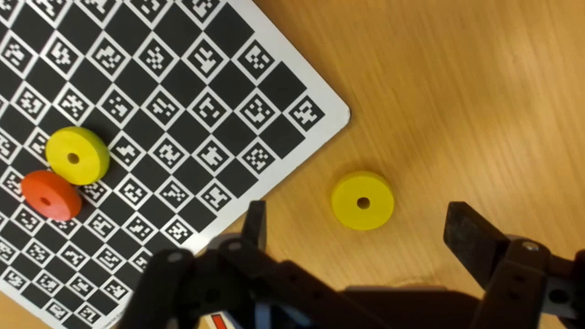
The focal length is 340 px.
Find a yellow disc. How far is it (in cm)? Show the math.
Position in the image: (352, 214)
Endpoints: (330, 201), (395, 201)
Span in pixels = 395 - 330 = 65 px
Physical span ~ 3.7 cm
Depth = focal length * physical span / span in pixels = 340 * 3.7 / 65 = 19.4 cm
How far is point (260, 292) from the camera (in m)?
0.092
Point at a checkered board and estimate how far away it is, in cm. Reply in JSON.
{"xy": [256, 109], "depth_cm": 18.9}
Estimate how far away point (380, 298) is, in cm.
9.3
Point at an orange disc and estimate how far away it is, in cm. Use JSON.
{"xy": [48, 189], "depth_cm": 20.4}
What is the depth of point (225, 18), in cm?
17.4
